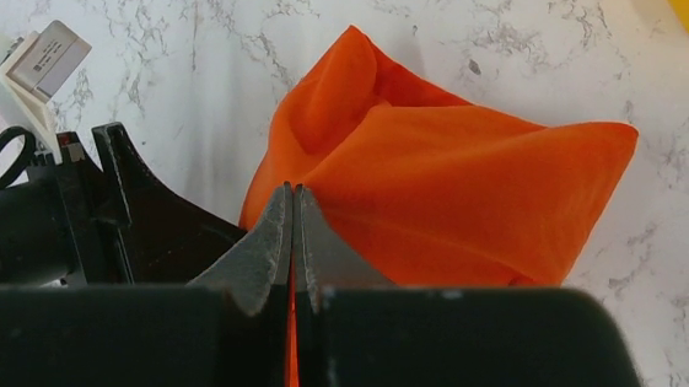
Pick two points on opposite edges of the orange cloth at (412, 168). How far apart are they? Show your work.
True size ≈ 15.8 cm
Edges: (274, 119), (589, 232)
Apparent size = √((589 − 274)² + (232 − 119)²) = 335 px
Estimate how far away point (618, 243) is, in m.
0.25
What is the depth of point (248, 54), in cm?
42.0
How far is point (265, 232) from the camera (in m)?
0.10
